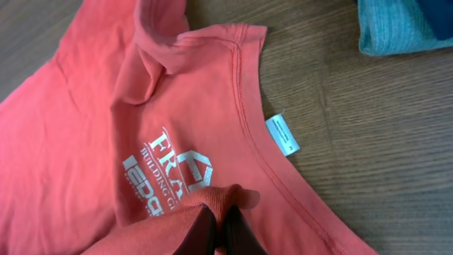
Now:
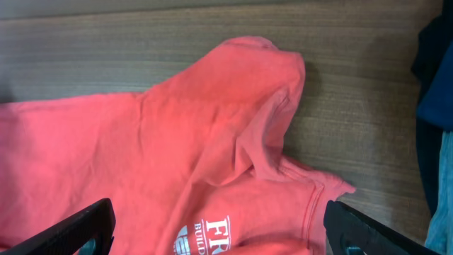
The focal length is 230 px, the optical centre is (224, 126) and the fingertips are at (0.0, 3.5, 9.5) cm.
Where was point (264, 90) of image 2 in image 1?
out of view
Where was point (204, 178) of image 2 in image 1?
[122, 98]
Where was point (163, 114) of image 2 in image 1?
[80, 63]
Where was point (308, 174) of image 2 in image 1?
[200, 33]
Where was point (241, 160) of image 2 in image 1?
[147, 62]
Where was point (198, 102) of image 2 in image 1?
[101, 33]
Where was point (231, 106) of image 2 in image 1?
[131, 19]
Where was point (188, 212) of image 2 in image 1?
[126, 141]
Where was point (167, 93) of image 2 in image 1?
[73, 40]
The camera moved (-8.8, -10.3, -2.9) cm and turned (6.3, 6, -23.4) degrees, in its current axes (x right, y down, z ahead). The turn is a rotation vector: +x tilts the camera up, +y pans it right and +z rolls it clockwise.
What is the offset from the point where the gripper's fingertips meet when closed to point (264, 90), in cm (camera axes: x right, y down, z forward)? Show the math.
In image 1: out of view, so can't triangulate
Estimated depth ≈ 26.9 cm
Right of the camera = (x - centre x) × depth / focal length = (264 - 224) × 26.9 / 230 = 4.7 cm
Down from the camera = (y - centre y) × depth / focal length = (90 - 126) × 26.9 / 230 = -4.2 cm
Offset = (right, down, depth) - fingertips = (4.7, -4.2, 26.9) - (0.0, 3.5, 9.5) = (4.7, -7.7, 17.4) cm
Would closing now pinch that exact spot? no
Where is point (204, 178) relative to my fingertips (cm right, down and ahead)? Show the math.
In image 1: (122, 98)
Lens distortion: small
Corrected for the turn = (122, 98) rotated by (-6.3, -6, 23.4) degrees = (110, 78)
Disparity in y = 78 - 178 = -100 px
Pixels from centre = 78 - 126 = -48 px
Depth = (focal length × move down - pixels from centre × move ahead) / disparity = (230 × (-10.3) - (-48) × (-2.9)) / (-100) = (-2369 - 139.2) / (-100) = -2508.2 / (-100) = 25.1 cm
Right of the camera = (x - centre x) × depth / focal length = (204 - 224) × 25.1 / 230 = -2.2 cm
Down from the camera = (y - centre y) × depth / focal length = (178 - 126) × 25.1 / 230 = 5.7 cm
Offset = (right, down, depth) - fingertips = (-2.2, 5.7, 25.1) - (0.0, 3.5, 9.5) = (-2.2, 2.2, 15.6) cm
Would closing now pinch that exact spot? no
